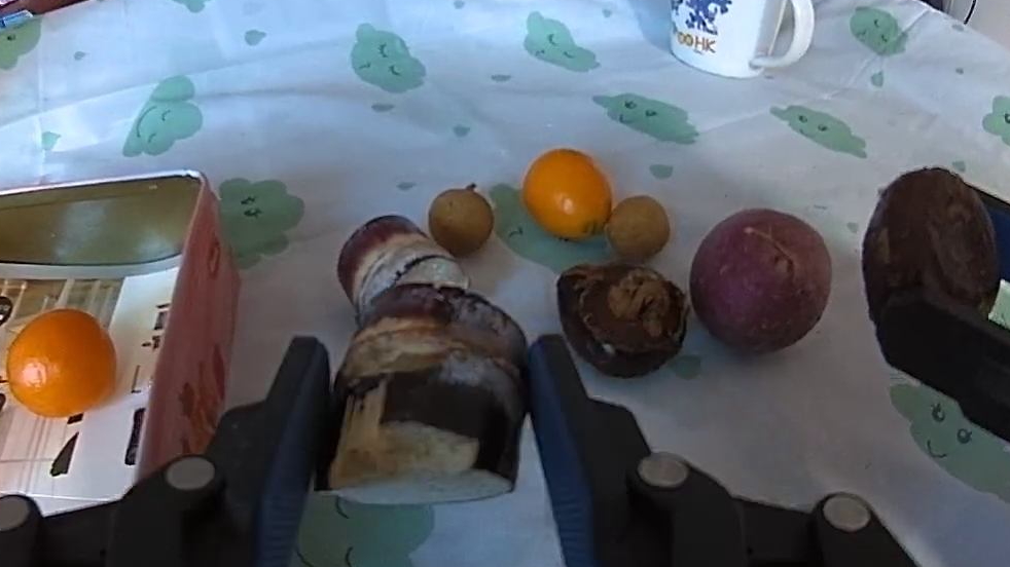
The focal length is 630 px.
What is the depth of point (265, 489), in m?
0.076
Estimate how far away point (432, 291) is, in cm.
12.1
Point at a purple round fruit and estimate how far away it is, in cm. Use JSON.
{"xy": [762, 272], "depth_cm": 17.4}
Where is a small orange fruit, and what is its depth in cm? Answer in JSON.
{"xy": [568, 193], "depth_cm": 24.4}
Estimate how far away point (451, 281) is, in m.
0.201
